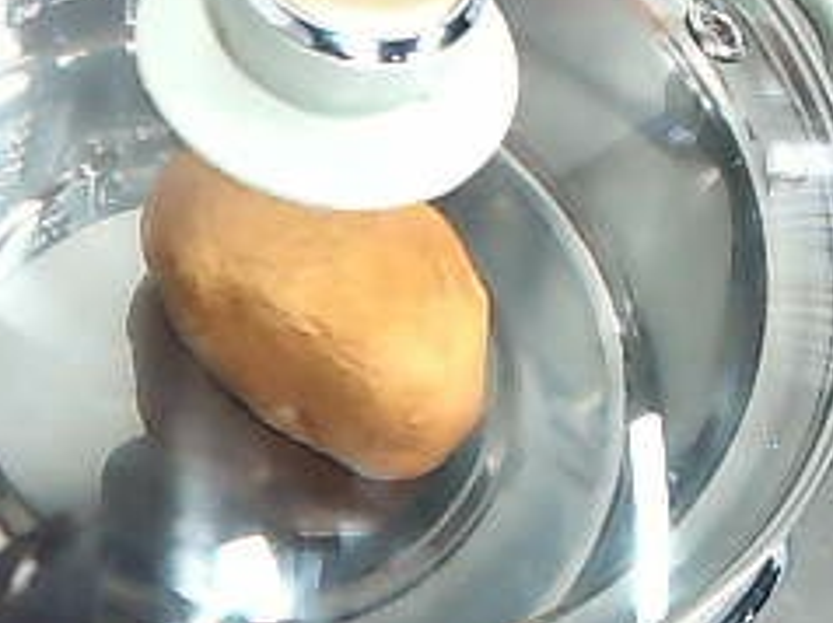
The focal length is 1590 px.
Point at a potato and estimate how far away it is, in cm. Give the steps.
Location: (334, 316)
Edge pixels: (163, 291), (488, 360)
Size in the image = √((488 - 163)² + (360 - 291)²) = 332 px
True size ≈ 7.6 cm
Distance = focal length × true size / size in the image = 1590 × 7.6 / 332 = 36.4 cm
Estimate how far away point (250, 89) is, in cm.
28.1
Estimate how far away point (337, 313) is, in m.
0.34
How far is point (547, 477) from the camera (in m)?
0.41
